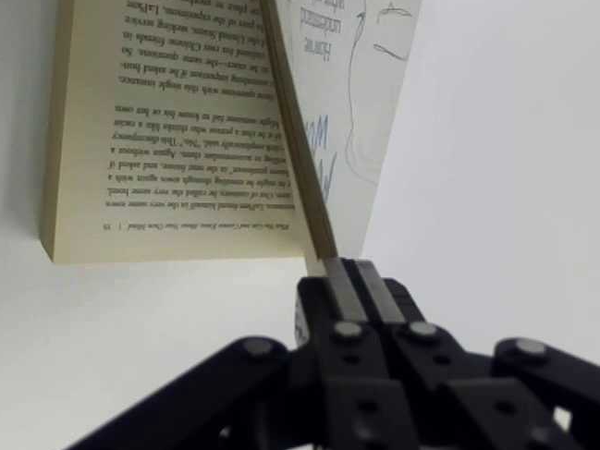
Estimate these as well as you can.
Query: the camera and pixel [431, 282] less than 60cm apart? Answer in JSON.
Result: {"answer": true}
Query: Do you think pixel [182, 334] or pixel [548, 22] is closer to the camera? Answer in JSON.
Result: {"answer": "pixel [182, 334]"}
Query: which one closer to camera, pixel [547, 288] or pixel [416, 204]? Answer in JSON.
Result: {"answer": "pixel [416, 204]"}
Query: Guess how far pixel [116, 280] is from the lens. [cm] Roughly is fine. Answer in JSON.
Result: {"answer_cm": 28}
